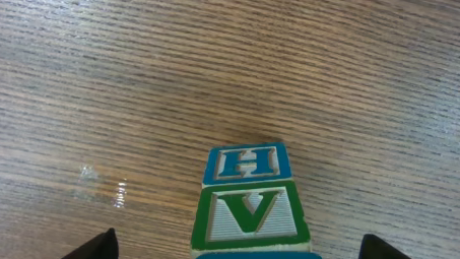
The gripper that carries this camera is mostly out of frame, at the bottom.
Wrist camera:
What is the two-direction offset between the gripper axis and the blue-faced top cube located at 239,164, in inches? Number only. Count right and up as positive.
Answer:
(0.0, 0.5)
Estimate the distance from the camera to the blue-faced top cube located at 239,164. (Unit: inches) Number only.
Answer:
4.6
